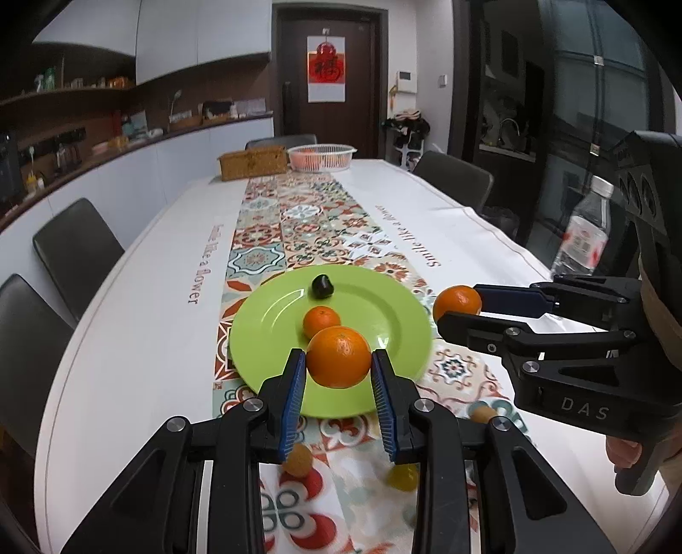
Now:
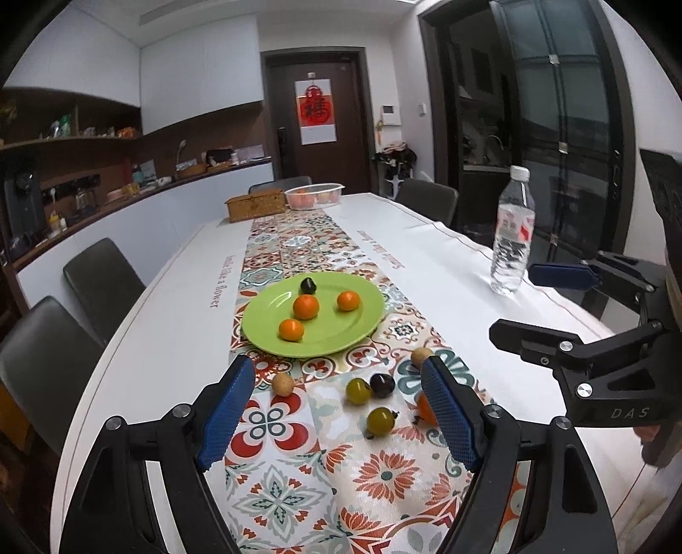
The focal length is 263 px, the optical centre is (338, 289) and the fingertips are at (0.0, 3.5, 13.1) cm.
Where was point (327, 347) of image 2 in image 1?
[358, 400]
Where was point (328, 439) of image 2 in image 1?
[364, 536]
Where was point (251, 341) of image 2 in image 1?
[241, 373]
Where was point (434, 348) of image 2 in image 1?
[489, 399]
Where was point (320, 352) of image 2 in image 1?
[350, 411]
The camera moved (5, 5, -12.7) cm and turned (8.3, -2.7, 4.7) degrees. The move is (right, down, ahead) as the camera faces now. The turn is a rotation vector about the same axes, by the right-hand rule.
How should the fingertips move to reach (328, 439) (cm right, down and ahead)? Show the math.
In image 1: (364, 536)
Lens distortion: too large to triangulate
Estimated depth ~ 22.6 cm
Right of the camera ~ -0.9 cm
Down from the camera ~ 14.6 cm
Offset = (right, down, depth) - fingertips = (-0.9, 14.6, 22.6) - (0.0, 3.5, 13.1) = (-0.9, 11.1, 9.5) cm
Between the fingers? no
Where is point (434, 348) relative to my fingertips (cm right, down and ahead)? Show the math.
In image 1: (489, 399)
Lens distortion: too large to triangulate
Estimated depth ~ 31.9 cm
Right of the camera ~ 12.5 cm
Down from the camera ~ 7.6 cm
Offset = (right, down, depth) - fingertips = (12.5, 7.6, 31.9) - (0.0, 3.5, 13.1) = (12.5, 4.1, 18.8) cm
Between the fingers? no
